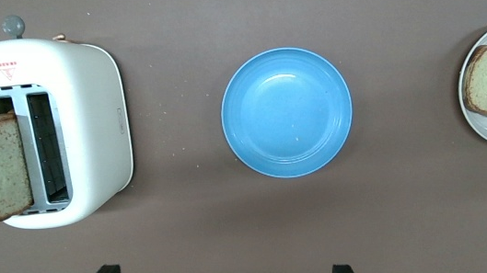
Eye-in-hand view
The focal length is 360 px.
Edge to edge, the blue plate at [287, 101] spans 19.7 centimetres.
